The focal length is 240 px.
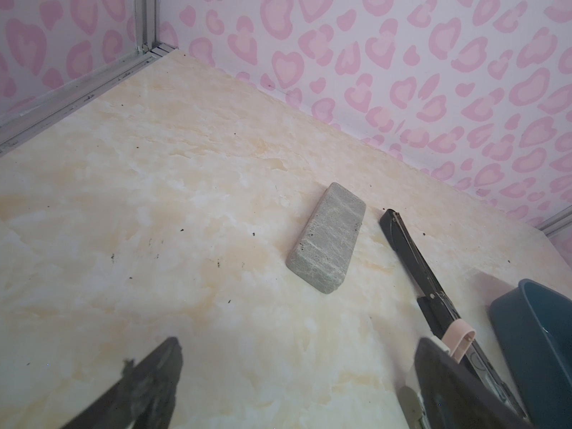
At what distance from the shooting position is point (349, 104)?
0.575 meters

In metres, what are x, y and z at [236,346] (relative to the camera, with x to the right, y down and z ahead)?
(-0.045, 0.113, 0.222)

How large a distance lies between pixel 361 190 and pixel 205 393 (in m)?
0.381

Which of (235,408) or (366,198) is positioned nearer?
(235,408)

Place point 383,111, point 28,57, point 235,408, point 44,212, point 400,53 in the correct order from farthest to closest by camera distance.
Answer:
point 383,111, point 400,53, point 28,57, point 44,212, point 235,408

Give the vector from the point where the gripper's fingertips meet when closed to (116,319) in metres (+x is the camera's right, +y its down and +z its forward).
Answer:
(-0.141, 0.030, 0.109)

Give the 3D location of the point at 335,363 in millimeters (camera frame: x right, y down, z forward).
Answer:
(51, 143, 245)

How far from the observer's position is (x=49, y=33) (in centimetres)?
34.5

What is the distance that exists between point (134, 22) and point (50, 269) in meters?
0.506

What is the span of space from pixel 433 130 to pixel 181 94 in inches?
22.61

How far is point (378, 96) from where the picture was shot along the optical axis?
55.4cm

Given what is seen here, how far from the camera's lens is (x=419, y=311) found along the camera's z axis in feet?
1.077

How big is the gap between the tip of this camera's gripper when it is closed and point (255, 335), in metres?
0.154

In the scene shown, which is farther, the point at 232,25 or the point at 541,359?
the point at 232,25

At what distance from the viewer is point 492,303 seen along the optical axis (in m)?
0.384

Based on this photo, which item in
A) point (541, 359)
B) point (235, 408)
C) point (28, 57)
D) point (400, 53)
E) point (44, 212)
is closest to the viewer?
point (235, 408)

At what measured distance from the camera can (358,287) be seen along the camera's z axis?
31.3 centimetres

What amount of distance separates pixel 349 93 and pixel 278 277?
18.23 inches

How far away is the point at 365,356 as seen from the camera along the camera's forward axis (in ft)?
0.855

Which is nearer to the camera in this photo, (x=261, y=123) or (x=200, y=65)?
(x=261, y=123)

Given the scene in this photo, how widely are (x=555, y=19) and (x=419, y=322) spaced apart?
0.585m

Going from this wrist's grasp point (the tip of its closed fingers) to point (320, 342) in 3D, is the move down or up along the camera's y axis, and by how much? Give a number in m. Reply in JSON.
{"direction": "down", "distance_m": 0.076}

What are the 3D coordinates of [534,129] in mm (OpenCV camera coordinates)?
(600, -191, 552)

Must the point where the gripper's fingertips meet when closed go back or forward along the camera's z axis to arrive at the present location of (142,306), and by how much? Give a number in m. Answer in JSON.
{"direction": "forward", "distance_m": 0.121}

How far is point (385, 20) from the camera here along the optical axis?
463 millimetres

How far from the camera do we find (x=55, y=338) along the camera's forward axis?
7.20 inches
